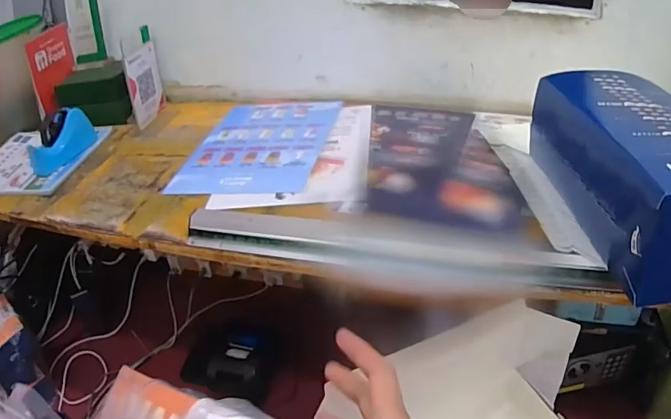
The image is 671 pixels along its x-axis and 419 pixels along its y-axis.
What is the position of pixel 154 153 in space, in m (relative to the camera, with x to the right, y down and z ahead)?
(-0.301, -0.091, 0.770)

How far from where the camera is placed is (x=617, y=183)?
365 mm

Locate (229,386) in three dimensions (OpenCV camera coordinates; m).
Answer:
(-0.196, 0.307, 0.817)

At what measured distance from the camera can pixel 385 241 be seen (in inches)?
20.27

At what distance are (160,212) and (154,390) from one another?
372 millimetres

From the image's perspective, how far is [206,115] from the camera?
34.35 inches

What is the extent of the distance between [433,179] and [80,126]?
0.631 m

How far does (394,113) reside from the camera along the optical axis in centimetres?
79.7

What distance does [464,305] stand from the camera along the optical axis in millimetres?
462

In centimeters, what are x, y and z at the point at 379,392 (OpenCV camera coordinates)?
(2.2, 10.0, 25.7)

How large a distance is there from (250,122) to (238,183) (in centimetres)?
20.0

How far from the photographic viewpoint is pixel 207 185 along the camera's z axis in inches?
25.68

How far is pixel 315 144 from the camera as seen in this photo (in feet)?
2.367

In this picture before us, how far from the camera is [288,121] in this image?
795mm

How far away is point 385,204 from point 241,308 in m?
0.495

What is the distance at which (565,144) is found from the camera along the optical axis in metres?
0.483
